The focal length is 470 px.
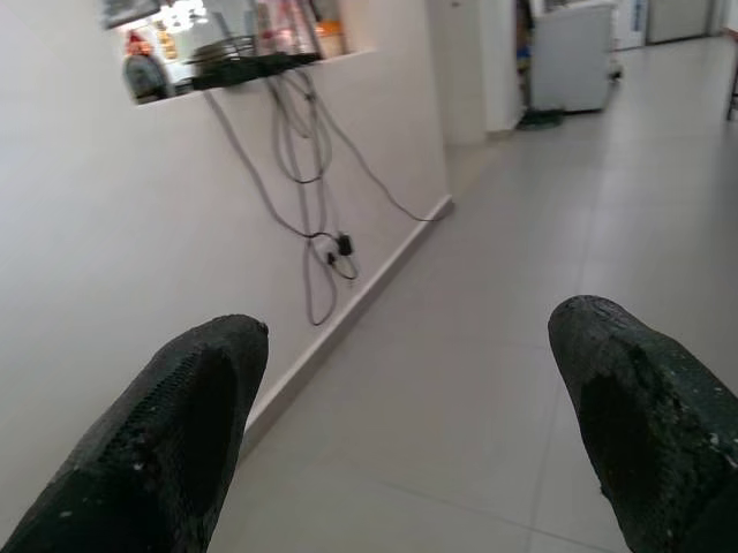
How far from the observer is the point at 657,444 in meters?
0.065

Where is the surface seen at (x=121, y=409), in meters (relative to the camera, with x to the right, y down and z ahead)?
(-0.035, 0.020, 0.067)

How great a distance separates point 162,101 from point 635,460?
0.936 metres

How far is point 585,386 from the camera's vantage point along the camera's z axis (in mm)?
84

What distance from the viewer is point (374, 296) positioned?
4.927ft

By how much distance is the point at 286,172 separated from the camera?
1.121 m

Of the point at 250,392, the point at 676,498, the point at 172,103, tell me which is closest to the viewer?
the point at 676,498

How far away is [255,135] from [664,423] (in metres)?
1.056

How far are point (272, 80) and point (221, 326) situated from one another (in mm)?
1072

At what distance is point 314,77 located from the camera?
1.174 metres

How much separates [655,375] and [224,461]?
0.228ft

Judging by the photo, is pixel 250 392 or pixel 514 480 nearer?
pixel 250 392

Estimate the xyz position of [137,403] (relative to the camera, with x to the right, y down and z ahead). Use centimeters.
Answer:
(-3.2, 1.9, 6.5)

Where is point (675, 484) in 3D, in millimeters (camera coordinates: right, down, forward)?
(41, 29, 62)

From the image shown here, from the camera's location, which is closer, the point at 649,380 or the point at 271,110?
the point at 649,380

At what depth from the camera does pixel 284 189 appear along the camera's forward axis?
112.2 centimetres

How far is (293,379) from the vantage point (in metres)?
1.190

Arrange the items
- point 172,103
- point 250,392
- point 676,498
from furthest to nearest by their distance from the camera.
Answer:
1. point 172,103
2. point 250,392
3. point 676,498

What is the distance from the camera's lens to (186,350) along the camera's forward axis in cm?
7.7

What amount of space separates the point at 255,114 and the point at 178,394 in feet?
3.428

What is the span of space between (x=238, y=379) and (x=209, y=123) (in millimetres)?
942

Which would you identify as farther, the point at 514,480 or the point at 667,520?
the point at 514,480

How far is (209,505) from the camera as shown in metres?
0.074
